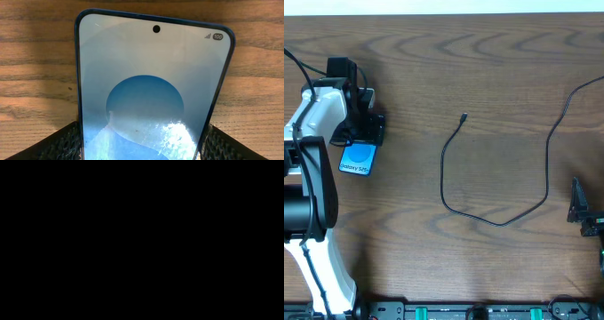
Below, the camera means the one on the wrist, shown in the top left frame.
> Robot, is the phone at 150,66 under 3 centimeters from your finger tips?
No.
